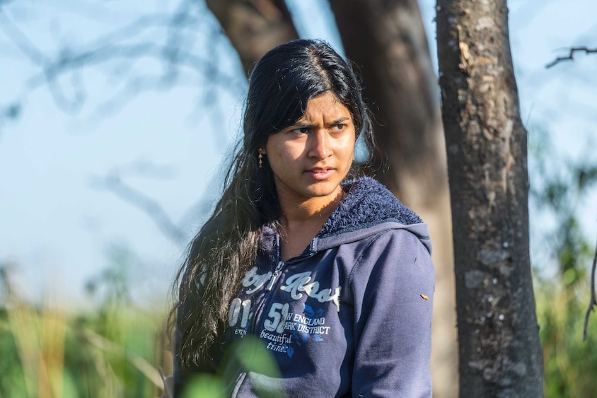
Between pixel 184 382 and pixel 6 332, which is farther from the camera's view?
pixel 6 332

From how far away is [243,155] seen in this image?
4500 mm

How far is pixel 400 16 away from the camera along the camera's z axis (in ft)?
24.6

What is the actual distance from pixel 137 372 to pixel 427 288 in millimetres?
1244

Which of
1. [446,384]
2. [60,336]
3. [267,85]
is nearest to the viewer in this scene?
[60,336]

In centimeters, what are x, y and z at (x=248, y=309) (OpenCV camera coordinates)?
(-14, 31, 401)

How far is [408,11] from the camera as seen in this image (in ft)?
25.0

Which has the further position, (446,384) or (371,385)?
(446,384)

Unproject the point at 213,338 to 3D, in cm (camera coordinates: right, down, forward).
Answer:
(-25, 41, 420)

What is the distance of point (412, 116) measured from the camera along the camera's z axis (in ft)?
24.3

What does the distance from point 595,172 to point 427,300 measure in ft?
15.3

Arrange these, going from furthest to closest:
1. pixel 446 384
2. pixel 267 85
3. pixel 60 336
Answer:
pixel 446 384 → pixel 267 85 → pixel 60 336

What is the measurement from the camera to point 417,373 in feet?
11.4

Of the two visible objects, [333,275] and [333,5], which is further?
[333,5]

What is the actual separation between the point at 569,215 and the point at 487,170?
417 cm

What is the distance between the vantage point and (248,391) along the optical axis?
376 cm

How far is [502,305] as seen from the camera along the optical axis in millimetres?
4137

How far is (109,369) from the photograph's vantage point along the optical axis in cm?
272

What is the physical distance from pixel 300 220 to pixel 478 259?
539 mm

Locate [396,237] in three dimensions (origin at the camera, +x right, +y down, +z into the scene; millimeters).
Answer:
(255, 101, 3697)

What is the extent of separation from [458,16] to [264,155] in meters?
0.73

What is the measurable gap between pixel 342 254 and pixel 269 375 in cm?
43

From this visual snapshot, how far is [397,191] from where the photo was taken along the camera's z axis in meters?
7.34
